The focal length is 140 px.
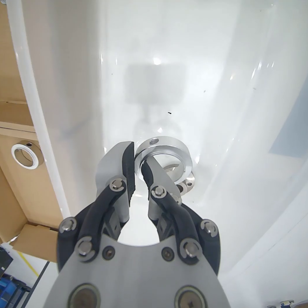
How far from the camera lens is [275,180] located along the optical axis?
21.9 centimetres

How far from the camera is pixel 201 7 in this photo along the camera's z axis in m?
0.127

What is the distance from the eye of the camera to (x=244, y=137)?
0.187 meters

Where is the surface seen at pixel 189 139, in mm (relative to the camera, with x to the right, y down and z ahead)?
(47, -20, 191)

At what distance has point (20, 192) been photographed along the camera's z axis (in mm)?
265

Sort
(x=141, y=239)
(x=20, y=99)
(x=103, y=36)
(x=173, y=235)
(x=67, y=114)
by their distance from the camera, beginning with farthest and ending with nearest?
(x=141, y=239) → (x=20, y=99) → (x=103, y=36) → (x=67, y=114) → (x=173, y=235)

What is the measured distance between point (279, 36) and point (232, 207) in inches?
9.40

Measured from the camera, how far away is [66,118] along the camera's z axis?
0.116 m

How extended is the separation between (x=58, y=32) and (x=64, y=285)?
0.149m

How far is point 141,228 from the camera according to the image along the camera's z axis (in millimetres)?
292

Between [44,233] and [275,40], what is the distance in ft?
1.738

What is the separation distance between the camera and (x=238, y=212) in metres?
0.256

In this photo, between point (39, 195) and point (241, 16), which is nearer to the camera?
point (241, 16)

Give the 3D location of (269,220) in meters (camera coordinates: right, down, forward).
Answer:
(0.221, 0.127, 0.271)

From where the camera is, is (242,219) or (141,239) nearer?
(242,219)

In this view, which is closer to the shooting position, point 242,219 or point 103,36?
point 103,36

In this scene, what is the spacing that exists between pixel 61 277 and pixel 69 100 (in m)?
0.126

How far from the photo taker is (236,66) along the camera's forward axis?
151 mm

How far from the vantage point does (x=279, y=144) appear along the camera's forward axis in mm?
190

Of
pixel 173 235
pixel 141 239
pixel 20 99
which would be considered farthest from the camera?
pixel 141 239

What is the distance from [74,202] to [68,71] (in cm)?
13.6

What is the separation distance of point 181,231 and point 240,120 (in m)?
0.163

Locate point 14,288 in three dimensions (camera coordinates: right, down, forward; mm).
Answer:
(-3793, 3714, 2906)
